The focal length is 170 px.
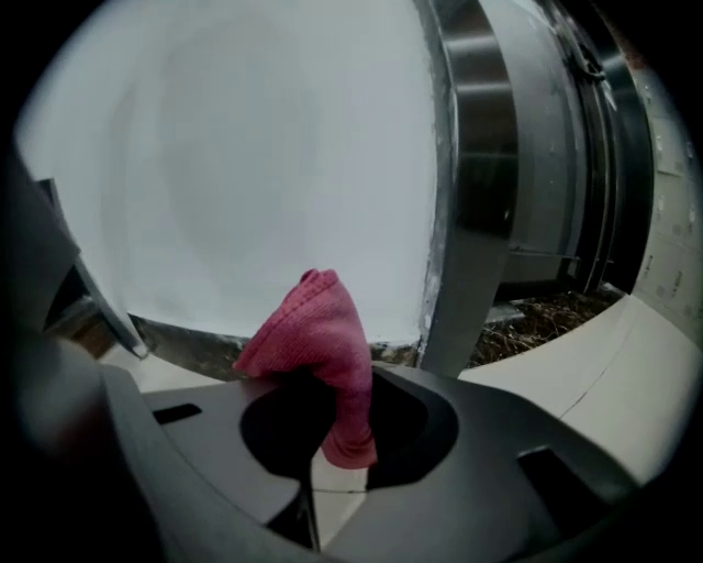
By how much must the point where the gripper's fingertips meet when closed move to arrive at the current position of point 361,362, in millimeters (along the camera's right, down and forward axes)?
(13, -5, -24)

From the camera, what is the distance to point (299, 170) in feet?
0.376

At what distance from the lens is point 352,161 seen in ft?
0.364

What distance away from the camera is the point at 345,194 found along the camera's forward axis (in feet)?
0.400

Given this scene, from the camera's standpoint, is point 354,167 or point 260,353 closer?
point 260,353

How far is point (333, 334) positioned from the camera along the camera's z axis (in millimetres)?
78

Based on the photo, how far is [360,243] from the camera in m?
0.138

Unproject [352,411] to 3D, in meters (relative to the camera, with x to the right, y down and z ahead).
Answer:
(0.000, 0.080, 0.079)

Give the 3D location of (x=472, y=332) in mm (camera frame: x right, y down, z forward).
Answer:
(129, 63, 147)

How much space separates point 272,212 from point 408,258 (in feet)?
0.409

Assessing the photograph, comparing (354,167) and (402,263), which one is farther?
(402,263)

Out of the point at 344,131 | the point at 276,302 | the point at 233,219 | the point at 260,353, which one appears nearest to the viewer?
the point at 260,353

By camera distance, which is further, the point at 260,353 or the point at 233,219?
the point at 233,219

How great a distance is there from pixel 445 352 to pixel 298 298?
165 mm

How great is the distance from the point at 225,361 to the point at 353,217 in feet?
0.844

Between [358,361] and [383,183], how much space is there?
12.4 cm

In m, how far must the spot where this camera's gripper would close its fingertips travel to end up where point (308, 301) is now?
0.049

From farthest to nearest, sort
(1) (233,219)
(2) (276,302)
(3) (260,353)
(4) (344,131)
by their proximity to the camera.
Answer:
(2) (276,302), (1) (233,219), (4) (344,131), (3) (260,353)

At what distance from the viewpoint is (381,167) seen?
0.112m

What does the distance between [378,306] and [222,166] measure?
0.200 metres

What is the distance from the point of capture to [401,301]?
0.160 metres

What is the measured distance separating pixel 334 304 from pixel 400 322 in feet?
0.359

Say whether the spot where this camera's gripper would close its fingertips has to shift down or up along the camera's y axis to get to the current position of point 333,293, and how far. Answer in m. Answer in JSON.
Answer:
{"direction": "up", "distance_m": 0.043}

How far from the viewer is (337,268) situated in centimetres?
14.8

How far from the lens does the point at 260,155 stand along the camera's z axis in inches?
4.27

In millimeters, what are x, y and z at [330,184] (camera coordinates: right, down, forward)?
(-17, -70, 119)

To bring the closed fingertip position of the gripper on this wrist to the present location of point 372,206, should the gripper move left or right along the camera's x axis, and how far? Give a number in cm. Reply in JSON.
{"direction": "right", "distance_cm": 2.4}
